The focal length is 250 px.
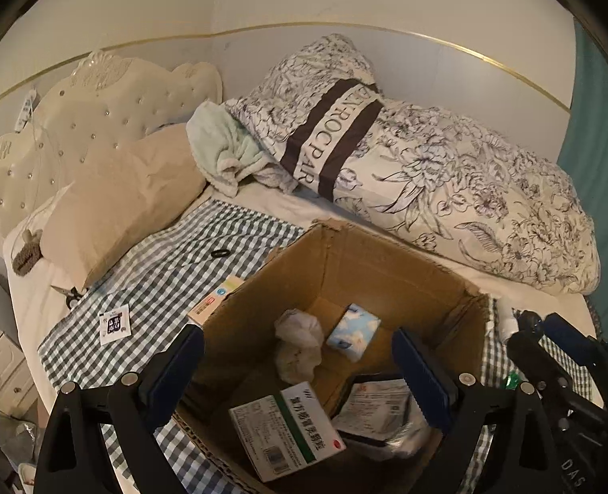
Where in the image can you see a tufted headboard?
[86,117]

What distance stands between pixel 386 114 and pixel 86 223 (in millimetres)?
680

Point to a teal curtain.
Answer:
[599,144]

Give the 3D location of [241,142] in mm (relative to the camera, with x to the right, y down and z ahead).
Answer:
(-165, -283, 610)

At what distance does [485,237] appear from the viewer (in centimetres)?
41.9

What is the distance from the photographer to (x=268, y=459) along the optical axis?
0.467ft

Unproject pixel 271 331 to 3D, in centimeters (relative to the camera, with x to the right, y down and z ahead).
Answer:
(-4.1, 10.7, 29.9)

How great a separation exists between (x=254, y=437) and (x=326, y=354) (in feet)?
0.566

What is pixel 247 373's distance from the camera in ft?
0.923

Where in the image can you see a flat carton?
(214, 301)

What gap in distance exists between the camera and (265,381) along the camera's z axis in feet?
0.918

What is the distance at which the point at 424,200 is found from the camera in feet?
1.466

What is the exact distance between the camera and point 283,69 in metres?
0.657

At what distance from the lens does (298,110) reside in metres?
0.507

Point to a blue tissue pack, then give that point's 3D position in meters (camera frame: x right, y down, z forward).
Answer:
(353, 331), at (0.068, 0.115, 0.320)

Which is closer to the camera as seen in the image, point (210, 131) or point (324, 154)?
point (324, 154)

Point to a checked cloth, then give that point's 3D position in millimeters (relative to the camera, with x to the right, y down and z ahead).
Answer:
[166, 274], at (-246, 46, 394)

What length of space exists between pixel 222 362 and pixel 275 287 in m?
0.099

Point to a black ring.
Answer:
[219, 253]

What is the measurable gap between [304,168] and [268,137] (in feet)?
0.383

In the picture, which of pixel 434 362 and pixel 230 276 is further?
pixel 230 276

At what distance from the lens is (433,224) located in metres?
0.447
